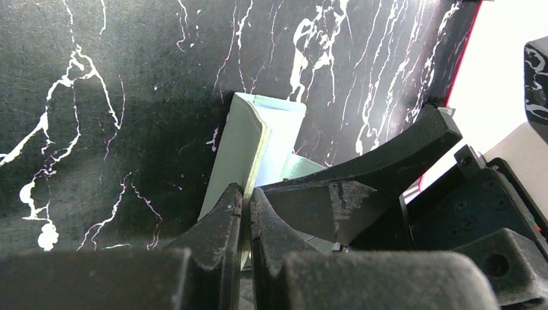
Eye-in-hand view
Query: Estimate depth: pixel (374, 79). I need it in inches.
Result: approx. 13.4 in
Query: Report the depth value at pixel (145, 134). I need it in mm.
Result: approx. 165 mm
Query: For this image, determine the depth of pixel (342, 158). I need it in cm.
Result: approx. 35.5 cm
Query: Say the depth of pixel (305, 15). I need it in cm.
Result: approx. 22.3 cm
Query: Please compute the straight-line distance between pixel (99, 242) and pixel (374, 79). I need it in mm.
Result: approx. 288 mm
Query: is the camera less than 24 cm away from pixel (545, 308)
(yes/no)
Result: yes
